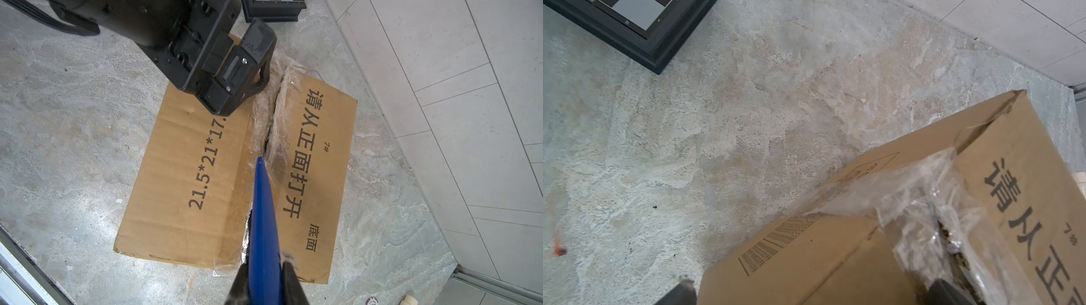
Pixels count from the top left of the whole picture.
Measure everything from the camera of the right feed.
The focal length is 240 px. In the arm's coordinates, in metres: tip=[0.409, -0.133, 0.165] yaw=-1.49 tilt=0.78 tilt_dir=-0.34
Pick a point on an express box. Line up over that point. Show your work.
Express box: at (1055, 224)
Where the gripper would land: (809, 294)
Gap right in the picture: about 0.128 m
Gap up in the picture: about 0.024 m
Picture right, in the arm's axes = (cos(yaw), sin(yaw)) = (cos(-1.49), sin(-1.49)) = (0.081, -0.997)
Picture up, in the arm's axes = (-sin(yaw), cos(yaw)) = (0.997, 0.081)
Move = gap right * picture right + gap up * picture up = 0.128 * (0.081, -0.997) + 0.024 * (0.997, 0.081) = (0.034, -0.126) m
New position = tip + move = (0.409, -0.133) + (0.034, -0.126) = (0.443, -0.259) m
Distance to move = sqrt(0.034^2 + (-0.126)^2) = 0.131 m
Lined up before the move (within 0.02 m)? 0.131 >= 0.02, so no
